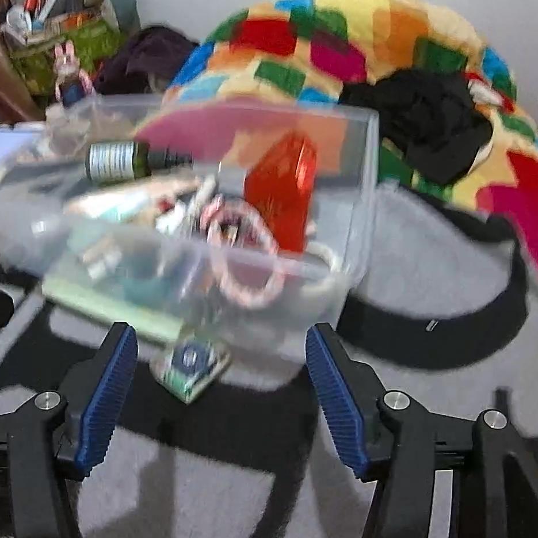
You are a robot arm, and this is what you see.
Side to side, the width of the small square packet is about 3.3 centimetres.
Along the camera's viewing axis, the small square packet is 16.6 centimetres out.
